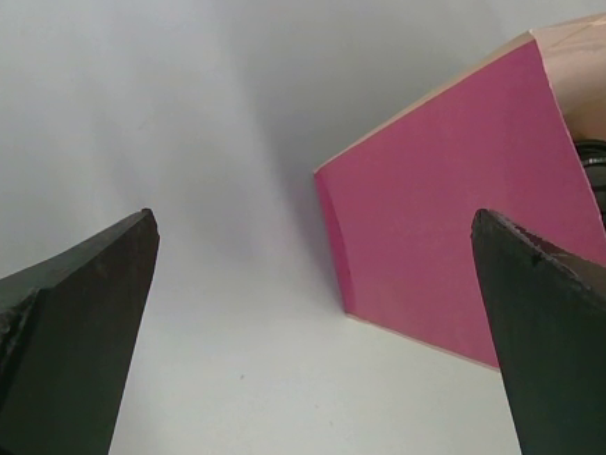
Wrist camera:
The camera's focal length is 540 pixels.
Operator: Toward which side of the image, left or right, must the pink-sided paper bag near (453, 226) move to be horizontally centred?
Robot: left
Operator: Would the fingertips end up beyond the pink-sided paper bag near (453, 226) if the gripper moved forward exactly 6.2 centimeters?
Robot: yes
